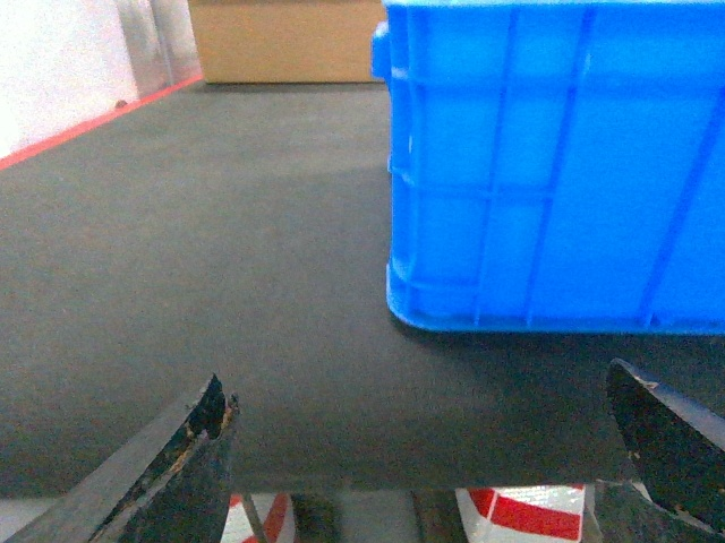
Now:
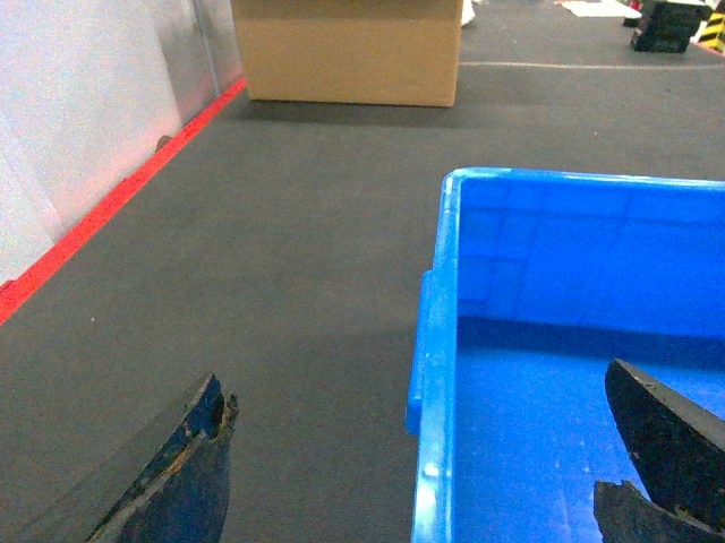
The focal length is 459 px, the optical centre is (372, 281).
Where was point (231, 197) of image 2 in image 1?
[191, 127]
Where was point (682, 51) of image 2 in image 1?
hidden
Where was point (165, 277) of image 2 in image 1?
[134, 163]
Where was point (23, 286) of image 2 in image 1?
out of view
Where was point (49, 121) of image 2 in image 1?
[17, 46]
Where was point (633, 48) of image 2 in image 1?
hidden
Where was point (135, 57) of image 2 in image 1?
[97, 21]
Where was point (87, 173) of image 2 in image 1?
[51, 107]
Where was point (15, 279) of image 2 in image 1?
out of view
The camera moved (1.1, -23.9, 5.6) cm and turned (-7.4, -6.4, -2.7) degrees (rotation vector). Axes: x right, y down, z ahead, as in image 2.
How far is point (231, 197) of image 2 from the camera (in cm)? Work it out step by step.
Same point in image 1: (191, 127)
Lens distortion: small
Without the rotation = (191, 127) rotated by (7.4, 6.4, 2.7) degrees = (249, 57)
Disparity in y = 57 − 197 = -140 px
Pixels from centre = 57 − 281 = -224 px
Depth = (focal length × move down − pixels from centre × move ahead) / disparity = (459 × (-23.9) − (-224) × 5.6) / (-140) = (-10970.1 − (-1254.4)) / (-140) = -9715.7 / (-140) = 69.4 cm
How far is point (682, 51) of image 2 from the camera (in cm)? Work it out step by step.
Same point in image 1: hidden, so can't triangulate
Depth by eye ≈ 130.7 cm
